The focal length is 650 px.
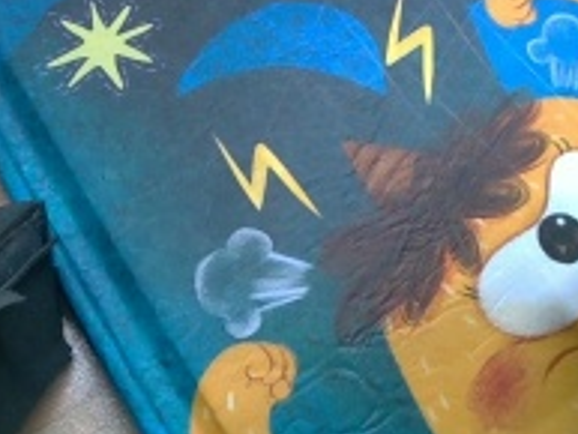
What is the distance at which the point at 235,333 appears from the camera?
89 millimetres

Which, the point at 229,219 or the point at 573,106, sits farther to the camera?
the point at 573,106

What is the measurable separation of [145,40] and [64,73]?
0.046ft

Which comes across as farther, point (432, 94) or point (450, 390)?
point (432, 94)

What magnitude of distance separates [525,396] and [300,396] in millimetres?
33

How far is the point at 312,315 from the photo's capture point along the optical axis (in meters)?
0.092

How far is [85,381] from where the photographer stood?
0.090m

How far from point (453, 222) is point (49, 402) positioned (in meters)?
0.067

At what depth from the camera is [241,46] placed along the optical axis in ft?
0.360

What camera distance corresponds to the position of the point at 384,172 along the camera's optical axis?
0.105 metres

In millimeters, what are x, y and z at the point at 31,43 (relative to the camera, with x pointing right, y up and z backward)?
(-40, 27, -103)

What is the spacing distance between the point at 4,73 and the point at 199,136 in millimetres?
31

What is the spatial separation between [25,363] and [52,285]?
0.037ft

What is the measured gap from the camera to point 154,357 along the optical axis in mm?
87

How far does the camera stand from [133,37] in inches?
4.19

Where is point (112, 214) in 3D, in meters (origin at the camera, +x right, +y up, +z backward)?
(-0.025, 0.000, -0.094)

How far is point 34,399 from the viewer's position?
0.082 metres

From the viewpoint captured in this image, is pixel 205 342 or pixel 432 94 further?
pixel 432 94

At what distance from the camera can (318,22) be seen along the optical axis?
0.115m

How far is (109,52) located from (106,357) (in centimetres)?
4.9

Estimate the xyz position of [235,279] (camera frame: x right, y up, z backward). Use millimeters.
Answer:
(-8, -9, -93)
